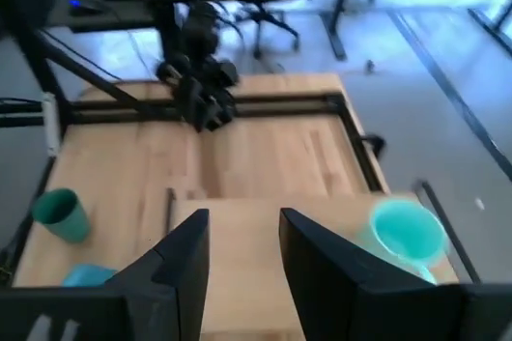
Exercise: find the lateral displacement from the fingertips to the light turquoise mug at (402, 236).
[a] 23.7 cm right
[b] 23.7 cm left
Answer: [a]
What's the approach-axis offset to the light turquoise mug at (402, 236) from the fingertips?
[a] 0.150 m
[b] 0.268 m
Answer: [b]
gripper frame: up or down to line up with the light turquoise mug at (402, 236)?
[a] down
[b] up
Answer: [a]
